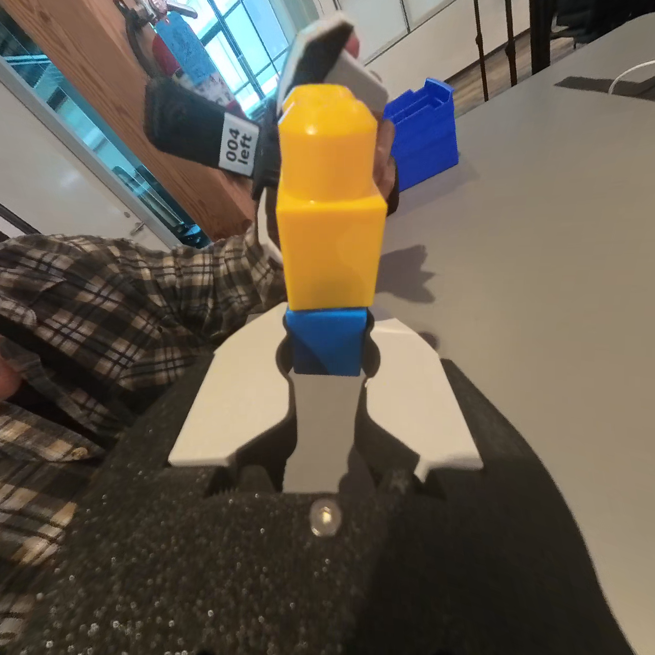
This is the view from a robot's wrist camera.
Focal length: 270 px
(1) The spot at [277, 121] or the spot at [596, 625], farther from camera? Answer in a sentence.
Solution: That's the spot at [277, 121].
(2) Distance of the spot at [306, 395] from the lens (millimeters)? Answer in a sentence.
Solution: I'd estimate 285 mm.
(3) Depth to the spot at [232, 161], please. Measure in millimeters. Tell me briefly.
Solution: Roughly 235 mm.
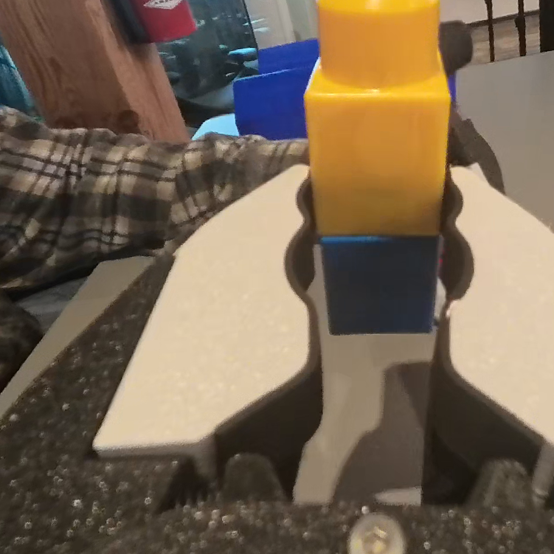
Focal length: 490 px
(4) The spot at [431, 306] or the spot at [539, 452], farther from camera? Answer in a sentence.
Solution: That's the spot at [431, 306].
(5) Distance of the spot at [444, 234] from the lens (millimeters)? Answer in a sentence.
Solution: I'd estimate 120 mm.
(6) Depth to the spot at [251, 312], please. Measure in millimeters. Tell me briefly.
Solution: Roughly 86 mm.
